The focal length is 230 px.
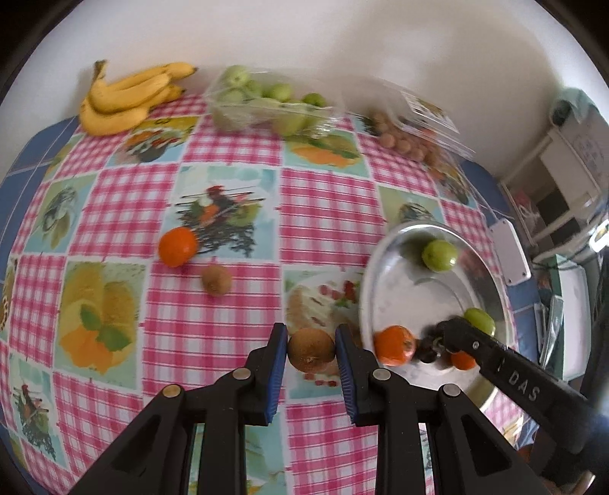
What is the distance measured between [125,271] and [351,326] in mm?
221

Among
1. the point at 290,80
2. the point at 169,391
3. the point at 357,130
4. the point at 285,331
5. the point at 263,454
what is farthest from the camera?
the point at 357,130

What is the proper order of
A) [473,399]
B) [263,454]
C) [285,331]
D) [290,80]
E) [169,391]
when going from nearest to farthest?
1. [169,391]
2. [285,331]
3. [263,454]
4. [473,399]
5. [290,80]

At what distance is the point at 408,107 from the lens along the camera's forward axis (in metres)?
0.274

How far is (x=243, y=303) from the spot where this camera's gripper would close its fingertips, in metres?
0.083

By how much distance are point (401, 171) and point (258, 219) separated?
23.4cm

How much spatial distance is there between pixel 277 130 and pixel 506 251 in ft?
1.384

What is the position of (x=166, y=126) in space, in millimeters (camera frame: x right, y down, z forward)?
(-211, -211, 253)

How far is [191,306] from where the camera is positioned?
0.590 feet

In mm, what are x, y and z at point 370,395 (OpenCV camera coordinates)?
(22, 45, 72)

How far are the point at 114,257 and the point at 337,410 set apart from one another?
0.254 m

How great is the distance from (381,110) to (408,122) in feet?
0.441

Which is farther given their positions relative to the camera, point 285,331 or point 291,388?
point 291,388

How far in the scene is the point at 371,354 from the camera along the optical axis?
0.312 feet

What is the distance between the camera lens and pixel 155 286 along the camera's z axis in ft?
0.577

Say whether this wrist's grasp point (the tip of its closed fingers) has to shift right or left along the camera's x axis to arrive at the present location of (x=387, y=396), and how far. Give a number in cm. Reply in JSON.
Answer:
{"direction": "right", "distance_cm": 2.7}

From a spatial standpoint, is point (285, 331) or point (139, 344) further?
point (139, 344)

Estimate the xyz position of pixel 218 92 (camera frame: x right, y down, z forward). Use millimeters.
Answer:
(-118, -230, 226)

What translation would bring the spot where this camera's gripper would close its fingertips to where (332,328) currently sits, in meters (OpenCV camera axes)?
(0.021, 0.019, 0.073)

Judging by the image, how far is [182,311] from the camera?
176 millimetres

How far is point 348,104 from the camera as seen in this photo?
357 millimetres

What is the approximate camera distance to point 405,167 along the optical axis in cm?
32.7

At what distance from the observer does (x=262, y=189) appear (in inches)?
9.48

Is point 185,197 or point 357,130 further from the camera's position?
point 357,130

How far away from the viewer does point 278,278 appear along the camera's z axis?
0.686 feet

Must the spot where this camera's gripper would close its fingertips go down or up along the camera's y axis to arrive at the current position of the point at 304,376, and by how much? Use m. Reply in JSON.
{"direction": "down", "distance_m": 0.056}

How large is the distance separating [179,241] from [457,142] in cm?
40.8
